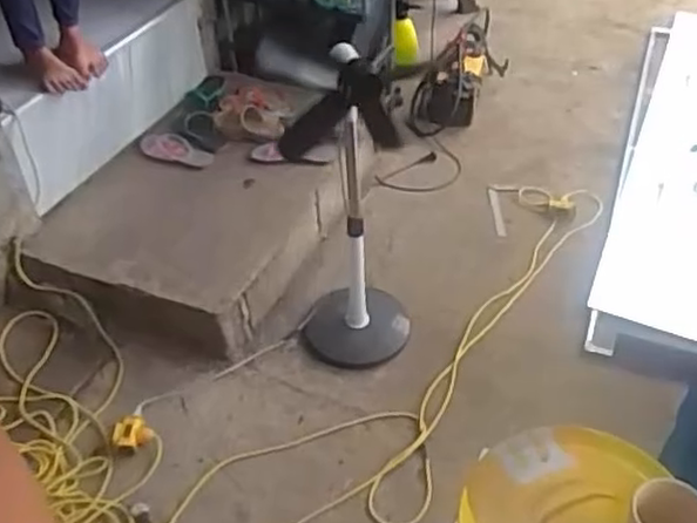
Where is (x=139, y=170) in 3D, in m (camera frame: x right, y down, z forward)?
(-0.654, -0.286, 2.473)

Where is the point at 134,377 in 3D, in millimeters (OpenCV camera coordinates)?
(-540, 290, 2032)

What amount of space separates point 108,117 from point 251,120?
0.454 m

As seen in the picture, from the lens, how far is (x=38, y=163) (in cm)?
217.5

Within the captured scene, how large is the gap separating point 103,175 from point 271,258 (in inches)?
28.73

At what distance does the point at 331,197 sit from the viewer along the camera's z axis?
7.565 feet

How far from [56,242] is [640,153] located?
189.2 centimetres

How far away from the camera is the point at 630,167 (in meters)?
2.607

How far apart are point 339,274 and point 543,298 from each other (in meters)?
0.573

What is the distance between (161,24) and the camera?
8.241 feet

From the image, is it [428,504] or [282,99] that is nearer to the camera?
[428,504]

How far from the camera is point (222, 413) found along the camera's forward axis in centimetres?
189.9

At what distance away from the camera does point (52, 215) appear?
7.502ft

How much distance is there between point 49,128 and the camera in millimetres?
2195

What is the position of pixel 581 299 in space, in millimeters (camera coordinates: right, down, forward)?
(635, 103, 2127)

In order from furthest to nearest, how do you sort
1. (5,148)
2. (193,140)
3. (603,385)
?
(193,140) → (5,148) → (603,385)

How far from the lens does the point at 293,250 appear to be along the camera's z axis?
2122mm

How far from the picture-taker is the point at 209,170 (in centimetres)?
244.2

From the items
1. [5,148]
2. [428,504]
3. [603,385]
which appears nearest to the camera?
[428,504]

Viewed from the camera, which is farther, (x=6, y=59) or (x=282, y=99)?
(x=282, y=99)

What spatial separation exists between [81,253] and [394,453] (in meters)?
1.038

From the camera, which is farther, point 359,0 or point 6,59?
point 359,0

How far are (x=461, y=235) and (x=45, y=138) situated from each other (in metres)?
1.230
